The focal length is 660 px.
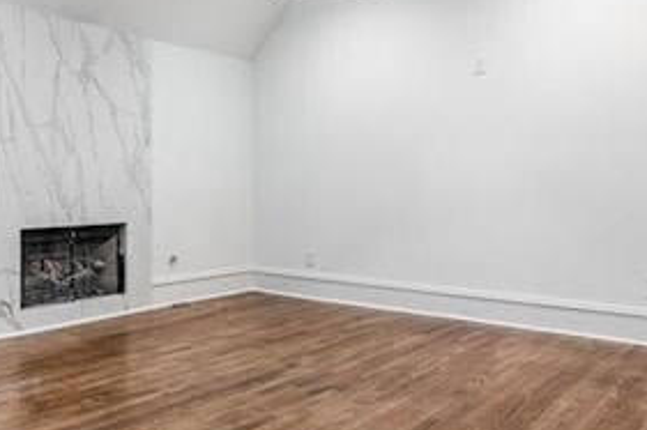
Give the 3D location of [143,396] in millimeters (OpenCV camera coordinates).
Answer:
(-910, 909, 3220)

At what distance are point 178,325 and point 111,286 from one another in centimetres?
74

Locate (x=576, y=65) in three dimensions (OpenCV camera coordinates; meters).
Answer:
(1.68, -1.03, 4.90)

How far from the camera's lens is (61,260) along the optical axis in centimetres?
484

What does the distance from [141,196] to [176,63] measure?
4.11 feet

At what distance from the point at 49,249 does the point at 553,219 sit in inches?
144

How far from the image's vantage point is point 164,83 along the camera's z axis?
5.60m

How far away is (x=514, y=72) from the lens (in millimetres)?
5115

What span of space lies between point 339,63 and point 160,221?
2.10 meters

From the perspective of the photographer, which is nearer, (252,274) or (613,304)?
(613,304)

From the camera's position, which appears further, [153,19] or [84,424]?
[153,19]

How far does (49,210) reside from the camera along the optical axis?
4.66 meters

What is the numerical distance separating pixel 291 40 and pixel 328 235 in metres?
1.86

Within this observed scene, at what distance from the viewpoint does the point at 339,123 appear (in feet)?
19.4

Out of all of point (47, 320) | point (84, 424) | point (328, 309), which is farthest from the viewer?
point (328, 309)

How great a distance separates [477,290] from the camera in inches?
209

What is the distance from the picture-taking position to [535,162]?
507 cm

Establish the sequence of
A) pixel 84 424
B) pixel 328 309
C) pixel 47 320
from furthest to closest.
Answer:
1. pixel 328 309
2. pixel 47 320
3. pixel 84 424

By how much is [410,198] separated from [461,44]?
125 cm

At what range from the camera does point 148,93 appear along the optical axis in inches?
215

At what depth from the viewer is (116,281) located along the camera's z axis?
5.24 metres

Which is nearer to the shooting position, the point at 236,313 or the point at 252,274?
the point at 236,313

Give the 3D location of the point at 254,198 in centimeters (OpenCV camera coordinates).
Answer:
(-72, -16, 651)
